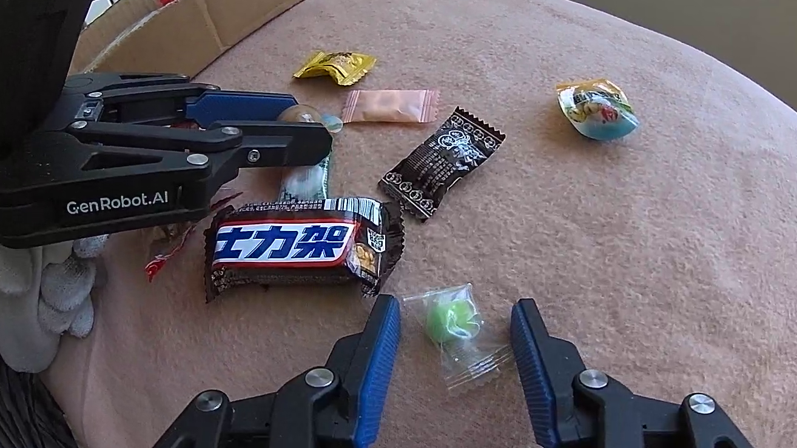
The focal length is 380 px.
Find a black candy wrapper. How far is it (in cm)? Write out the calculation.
Position in the image: (464, 140)
Endpoints: (399, 203), (482, 120)
Size in the image = sqrt((482 - 399)^2 + (203 - 120)^2) = 117 px
Physical size: about 5.2 cm
Depth = focal length * physical size / size in the image = 380 * 5.2 / 117 = 16.9 cm
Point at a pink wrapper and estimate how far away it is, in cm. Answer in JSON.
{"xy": [366, 105], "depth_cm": 17.7}
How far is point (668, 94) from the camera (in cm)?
18.4
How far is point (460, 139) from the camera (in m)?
0.16
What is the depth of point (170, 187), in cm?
8.2
